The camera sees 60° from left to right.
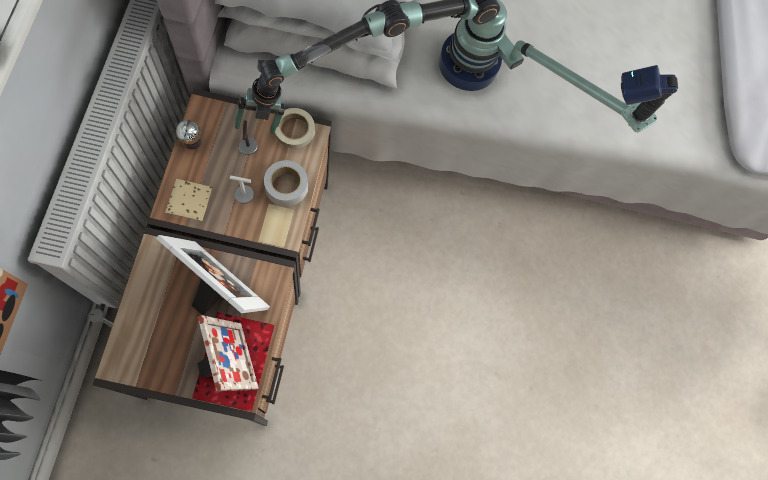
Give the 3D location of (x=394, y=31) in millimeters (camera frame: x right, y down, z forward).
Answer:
(24, -478, 1518)

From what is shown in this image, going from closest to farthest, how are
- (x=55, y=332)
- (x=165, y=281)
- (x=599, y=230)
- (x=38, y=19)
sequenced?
(x=38, y=19), (x=165, y=281), (x=55, y=332), (x=599, y=230)

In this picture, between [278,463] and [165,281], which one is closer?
[165,281]

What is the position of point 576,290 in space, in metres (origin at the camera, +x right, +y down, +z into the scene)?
(0.677, 0.177, 2.329)

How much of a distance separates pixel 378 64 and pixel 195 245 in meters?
0.691

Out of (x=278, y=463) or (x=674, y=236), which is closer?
(x=278, y=463)

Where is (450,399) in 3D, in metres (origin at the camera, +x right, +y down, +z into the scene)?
(0.218, 0.523, 2.172)

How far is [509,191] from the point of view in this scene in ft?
7.925

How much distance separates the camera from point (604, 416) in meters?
2.208

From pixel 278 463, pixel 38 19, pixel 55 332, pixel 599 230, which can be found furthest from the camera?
pixel 599 230

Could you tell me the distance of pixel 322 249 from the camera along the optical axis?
2278mm

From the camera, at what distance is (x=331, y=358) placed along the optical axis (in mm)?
2171

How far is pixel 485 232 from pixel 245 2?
1.149 metres

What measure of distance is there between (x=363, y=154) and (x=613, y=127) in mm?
760

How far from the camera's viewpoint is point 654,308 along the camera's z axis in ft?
7.676

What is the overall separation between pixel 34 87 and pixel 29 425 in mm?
931

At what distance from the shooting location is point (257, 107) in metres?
1.595

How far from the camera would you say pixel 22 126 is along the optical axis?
141.8 centimetres

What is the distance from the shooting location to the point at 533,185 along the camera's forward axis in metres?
2.168

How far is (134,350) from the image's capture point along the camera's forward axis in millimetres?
1642

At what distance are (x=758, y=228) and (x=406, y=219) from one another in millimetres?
1171

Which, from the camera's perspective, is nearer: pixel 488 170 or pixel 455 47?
pixel 455 47

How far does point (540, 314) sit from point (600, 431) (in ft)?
1.398
